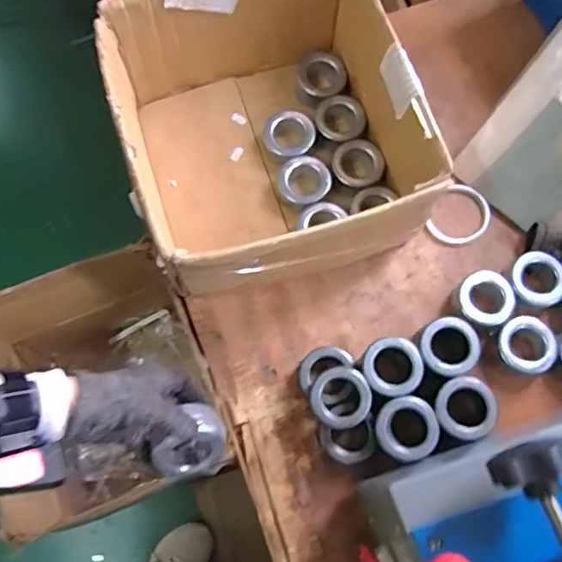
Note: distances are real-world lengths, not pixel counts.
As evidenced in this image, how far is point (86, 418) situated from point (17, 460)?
5.9 centimetres

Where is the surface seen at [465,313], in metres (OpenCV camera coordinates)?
(0.230, 0.042, 0.695)

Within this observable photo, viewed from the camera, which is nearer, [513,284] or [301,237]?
[301,237]

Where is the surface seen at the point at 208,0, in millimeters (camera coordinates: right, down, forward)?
(-88, -338, 677)

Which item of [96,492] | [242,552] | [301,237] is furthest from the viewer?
[242,552]

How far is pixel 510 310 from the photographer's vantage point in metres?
0.69

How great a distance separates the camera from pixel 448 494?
18.72 inches

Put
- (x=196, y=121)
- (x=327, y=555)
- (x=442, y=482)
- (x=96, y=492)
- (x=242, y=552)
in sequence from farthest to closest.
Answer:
1. (x=242, y=552)
2. (x=96, y=492)
3. (x=196, y=121)
4. (x=327, y=555)
5. (x=442, y=482)

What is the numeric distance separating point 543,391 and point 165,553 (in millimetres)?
876

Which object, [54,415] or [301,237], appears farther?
[301,237]

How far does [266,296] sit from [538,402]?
357 millimetres

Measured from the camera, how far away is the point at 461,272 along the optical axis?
0.73 meters

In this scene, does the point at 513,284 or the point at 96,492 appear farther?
the point at 96,492

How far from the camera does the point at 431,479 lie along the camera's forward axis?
1.588ft

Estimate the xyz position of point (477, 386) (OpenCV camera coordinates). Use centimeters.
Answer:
(22.3, 12.0, 62.9)

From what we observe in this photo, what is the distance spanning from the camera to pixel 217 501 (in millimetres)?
1234

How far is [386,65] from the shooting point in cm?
64.3

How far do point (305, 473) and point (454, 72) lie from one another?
23.56 inches

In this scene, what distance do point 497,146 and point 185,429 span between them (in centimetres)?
53.5

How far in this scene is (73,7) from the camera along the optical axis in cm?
160.1

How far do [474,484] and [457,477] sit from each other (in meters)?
0.01

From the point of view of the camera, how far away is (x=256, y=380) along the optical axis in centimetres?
69.0

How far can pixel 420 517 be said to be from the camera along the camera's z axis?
0.47m
